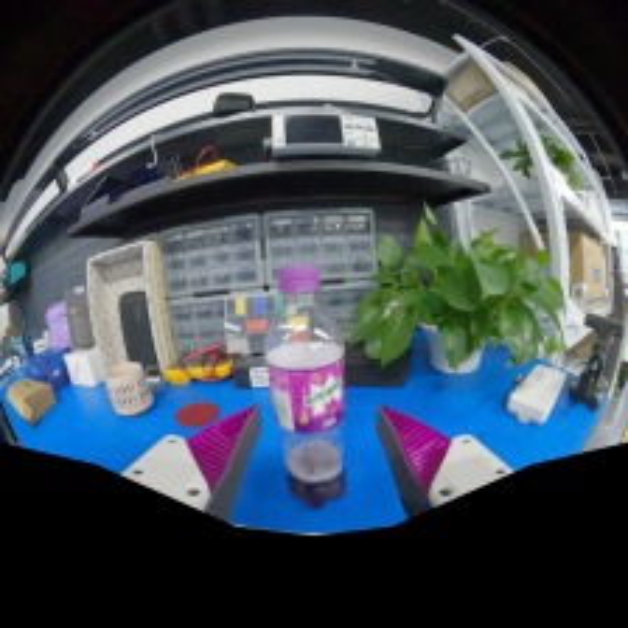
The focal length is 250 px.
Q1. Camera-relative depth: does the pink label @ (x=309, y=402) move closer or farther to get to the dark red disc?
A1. farther

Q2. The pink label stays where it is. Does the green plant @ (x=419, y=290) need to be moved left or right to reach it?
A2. left

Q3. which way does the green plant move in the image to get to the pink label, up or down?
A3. down

